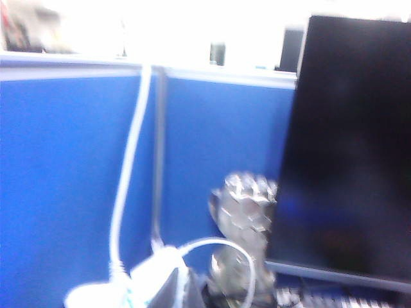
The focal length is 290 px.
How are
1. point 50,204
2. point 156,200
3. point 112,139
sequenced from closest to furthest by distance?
point 50,204 → point 112,139 → point 156,200

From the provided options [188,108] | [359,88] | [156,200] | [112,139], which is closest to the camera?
[359,88]

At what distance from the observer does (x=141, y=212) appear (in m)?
0.55

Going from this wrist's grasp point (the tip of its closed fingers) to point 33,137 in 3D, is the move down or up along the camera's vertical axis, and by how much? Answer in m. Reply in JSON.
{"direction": "up", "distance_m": 0.054}

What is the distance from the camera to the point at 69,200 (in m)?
0.33

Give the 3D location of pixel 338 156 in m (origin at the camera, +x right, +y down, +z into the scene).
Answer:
(0.163, 0.003, 0.377)

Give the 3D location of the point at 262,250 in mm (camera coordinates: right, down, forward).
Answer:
(87, 162, 494)

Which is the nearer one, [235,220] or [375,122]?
[375,122]

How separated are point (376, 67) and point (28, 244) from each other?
0.41 meters

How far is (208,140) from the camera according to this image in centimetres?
56.6

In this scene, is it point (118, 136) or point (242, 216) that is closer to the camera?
point (118, 136)

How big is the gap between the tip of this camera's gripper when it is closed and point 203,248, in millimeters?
542

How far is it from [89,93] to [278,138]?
340 millimetres

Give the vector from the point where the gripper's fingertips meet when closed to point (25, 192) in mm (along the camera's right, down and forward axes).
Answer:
(-155, -5, 165)

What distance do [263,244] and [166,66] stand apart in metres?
0.36

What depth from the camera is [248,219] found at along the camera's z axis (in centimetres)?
48.7

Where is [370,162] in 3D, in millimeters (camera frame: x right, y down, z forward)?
(204, 9, 374)

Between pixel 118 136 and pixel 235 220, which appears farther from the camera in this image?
pixel 235 220

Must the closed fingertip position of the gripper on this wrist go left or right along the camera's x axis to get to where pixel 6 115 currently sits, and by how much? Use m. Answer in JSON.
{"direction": "left", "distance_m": 0.153}

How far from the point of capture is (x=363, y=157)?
37.3 cm

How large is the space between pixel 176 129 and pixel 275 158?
200 millimetres

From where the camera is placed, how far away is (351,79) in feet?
1.14

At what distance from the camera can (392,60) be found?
13.17 inches

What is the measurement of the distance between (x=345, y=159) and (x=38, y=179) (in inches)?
13.75

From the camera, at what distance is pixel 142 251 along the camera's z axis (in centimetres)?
58.3

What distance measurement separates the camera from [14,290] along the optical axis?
259 millimetres

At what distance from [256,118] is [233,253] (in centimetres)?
24.5
